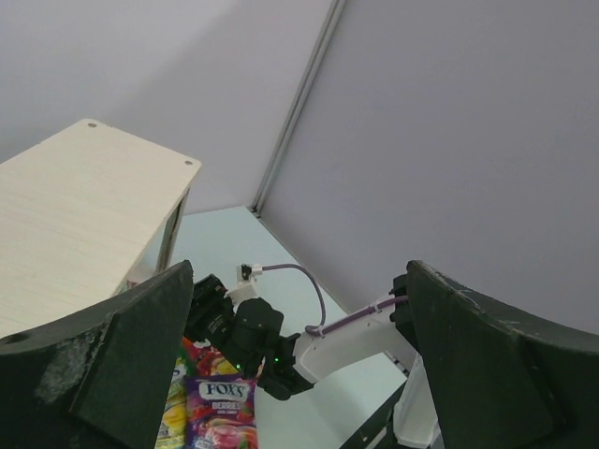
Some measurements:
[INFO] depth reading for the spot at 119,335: 9.1 cm
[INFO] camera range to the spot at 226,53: 80.0 cm
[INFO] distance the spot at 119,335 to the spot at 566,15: 84.4 cm
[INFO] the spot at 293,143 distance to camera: 110.6 cm
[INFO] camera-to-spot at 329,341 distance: 50.9 cm
